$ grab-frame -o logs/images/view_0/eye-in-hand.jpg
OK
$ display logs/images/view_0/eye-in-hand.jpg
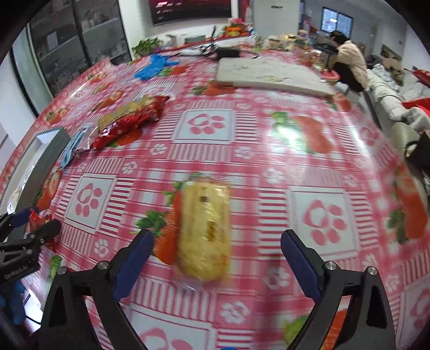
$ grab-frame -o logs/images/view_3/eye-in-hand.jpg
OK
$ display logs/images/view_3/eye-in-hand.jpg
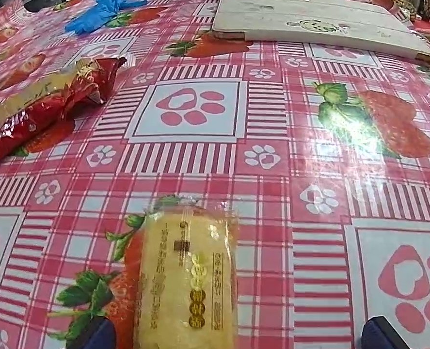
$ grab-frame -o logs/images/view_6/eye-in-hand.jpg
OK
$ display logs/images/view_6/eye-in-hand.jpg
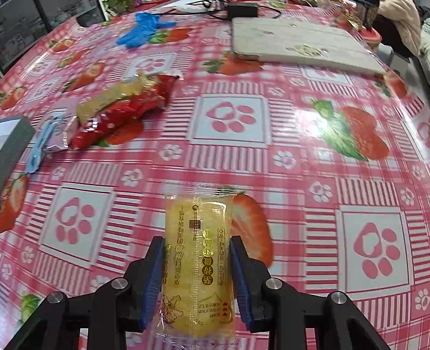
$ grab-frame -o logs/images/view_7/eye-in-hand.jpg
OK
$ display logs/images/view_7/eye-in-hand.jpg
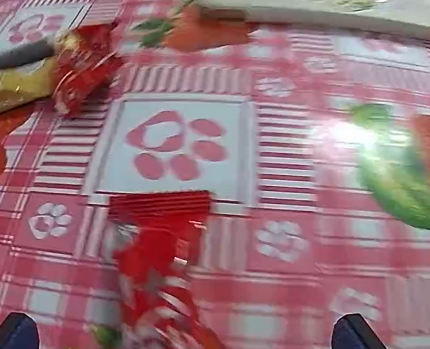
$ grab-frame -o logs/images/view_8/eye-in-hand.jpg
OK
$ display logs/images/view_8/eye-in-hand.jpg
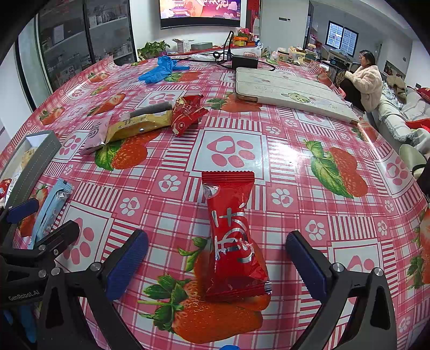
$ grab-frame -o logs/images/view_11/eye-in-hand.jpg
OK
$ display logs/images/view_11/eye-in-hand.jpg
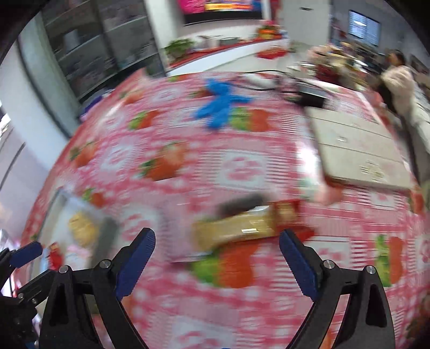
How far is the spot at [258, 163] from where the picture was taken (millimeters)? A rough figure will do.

235

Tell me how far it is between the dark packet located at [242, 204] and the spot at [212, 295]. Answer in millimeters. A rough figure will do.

111

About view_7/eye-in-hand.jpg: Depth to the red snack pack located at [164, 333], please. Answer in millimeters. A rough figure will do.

111

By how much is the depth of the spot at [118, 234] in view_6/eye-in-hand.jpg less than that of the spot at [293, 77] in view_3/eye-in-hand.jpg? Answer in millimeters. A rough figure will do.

71

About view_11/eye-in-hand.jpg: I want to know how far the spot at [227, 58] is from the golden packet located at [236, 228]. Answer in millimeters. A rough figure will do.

2343

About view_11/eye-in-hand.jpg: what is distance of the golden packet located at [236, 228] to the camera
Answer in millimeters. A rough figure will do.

175

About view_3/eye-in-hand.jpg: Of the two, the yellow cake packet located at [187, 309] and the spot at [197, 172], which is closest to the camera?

yellow cake packet located at [187, 309]

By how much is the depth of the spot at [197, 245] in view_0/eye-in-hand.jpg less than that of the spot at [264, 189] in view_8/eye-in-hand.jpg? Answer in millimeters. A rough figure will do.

28

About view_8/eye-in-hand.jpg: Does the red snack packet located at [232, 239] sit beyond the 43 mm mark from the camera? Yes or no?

Yes.

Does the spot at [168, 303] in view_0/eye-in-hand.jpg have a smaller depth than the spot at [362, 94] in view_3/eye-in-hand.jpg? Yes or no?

Yes.

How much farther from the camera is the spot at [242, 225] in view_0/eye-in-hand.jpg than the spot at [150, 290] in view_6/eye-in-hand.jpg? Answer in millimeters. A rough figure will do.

57

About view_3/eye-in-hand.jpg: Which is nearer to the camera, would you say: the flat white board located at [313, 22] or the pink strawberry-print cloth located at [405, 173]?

pink strawberry-print cloth

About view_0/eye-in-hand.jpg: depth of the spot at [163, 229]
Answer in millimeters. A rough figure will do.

132

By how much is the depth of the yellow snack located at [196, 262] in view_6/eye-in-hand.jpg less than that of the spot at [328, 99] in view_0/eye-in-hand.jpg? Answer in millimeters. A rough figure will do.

138

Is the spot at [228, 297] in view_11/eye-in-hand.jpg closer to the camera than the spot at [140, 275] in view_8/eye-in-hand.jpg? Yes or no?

No.

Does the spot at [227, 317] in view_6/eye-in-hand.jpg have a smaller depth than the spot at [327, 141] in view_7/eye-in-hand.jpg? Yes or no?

Yes.

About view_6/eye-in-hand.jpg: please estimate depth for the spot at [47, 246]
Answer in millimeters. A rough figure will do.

146

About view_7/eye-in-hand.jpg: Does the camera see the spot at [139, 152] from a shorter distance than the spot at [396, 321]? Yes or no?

No.

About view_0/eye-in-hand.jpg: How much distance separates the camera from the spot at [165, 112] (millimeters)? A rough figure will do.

226

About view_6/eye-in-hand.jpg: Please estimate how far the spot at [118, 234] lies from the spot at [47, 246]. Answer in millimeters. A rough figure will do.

79

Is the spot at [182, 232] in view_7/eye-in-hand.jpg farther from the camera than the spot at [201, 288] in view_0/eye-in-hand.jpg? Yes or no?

Yes.

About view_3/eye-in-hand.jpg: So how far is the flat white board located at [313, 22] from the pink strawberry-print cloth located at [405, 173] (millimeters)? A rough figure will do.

213

